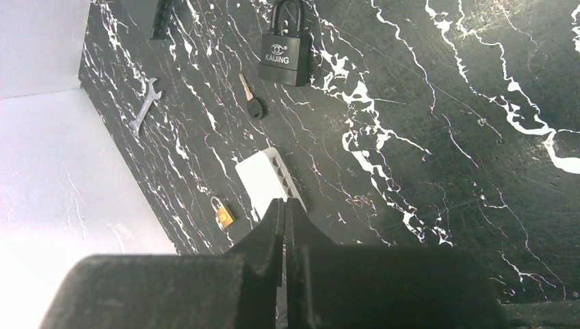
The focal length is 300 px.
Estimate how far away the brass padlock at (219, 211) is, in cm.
54.5
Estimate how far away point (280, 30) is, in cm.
32.5
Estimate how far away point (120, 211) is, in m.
0.728
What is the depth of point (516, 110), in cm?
22.1
